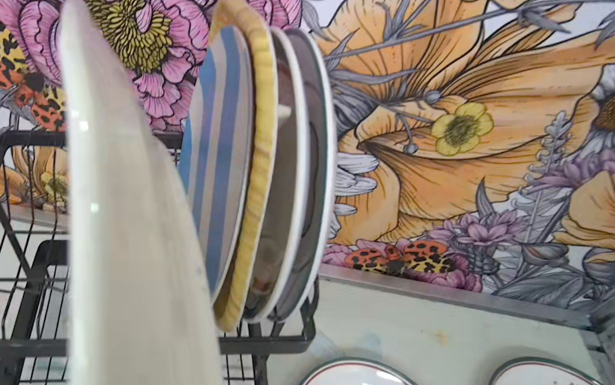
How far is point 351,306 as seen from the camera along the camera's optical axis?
0.613 metres

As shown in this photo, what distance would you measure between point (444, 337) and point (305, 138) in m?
0.492

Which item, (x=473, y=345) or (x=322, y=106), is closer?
(x=322, y=106)

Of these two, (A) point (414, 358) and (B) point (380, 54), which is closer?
(B) point (380, 54)

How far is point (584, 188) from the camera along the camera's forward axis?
573mm

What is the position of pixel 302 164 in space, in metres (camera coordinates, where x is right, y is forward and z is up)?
(-0.005, 0.215, 0.013)

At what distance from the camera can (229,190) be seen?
0.743 ft

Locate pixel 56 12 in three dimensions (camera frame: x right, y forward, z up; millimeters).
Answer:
(-266, 380, 182)

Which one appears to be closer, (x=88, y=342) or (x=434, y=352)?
(x=88, y=342)

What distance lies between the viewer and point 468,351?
62.1 cm

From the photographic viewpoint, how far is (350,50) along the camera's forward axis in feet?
1.436

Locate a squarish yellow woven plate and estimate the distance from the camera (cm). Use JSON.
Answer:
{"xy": [260, 143], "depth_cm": 19.2}

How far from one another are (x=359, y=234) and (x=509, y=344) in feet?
0.784

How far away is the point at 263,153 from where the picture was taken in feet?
0.631

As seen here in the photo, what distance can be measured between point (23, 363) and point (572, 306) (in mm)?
783

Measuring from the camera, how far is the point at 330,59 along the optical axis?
442 millimetres

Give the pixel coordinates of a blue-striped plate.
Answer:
(218, 167)

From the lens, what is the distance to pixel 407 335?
1.998 feet

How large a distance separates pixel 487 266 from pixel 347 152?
29.3cm
